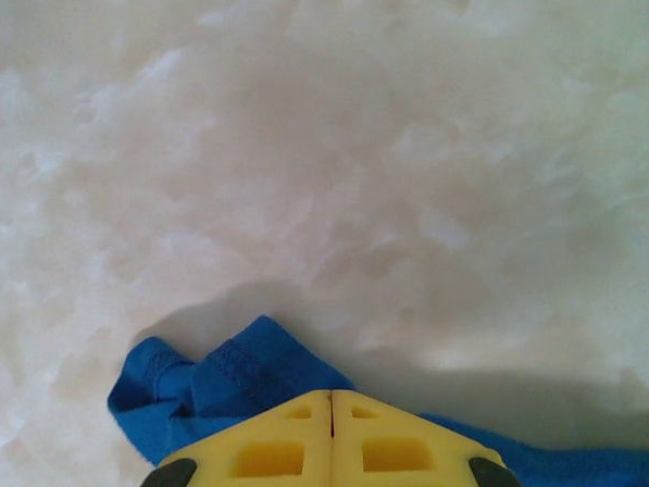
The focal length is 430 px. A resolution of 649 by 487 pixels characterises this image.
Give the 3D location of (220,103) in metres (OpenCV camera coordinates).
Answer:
(-0.030, -0.040, 0.122)

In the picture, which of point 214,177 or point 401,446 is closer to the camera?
point 401,446

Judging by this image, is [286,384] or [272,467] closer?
[272,467]

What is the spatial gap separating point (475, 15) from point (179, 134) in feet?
0.279

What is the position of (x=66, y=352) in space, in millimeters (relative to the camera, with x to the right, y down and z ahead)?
(-87, 37, 142)

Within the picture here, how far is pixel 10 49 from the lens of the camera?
14.0cm

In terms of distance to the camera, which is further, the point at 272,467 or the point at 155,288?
the point at 155,288

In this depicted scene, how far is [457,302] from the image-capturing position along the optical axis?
10.8cm

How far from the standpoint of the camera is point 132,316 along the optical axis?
13.4cm

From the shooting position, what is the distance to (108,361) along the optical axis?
0.453 feet

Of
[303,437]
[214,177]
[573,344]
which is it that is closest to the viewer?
[303,437]

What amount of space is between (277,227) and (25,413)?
117 millimetres

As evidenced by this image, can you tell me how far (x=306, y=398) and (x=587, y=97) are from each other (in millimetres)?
92

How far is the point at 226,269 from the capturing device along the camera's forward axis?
0.408 feet

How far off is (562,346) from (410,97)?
72 millimetres

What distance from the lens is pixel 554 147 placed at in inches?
3.94

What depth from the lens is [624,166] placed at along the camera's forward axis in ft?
0.316

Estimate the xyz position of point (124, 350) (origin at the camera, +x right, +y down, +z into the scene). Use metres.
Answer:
(-0.064, 0.034, 0.136)

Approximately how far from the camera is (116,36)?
0.423 ft

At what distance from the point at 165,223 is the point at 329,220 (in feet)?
0.167

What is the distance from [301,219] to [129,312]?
6.4 centimetres

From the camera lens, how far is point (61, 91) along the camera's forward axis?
13.6 centimetres

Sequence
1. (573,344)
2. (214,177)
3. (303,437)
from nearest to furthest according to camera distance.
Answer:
1. (303,437)
2. (573,344)
3. (214,177)
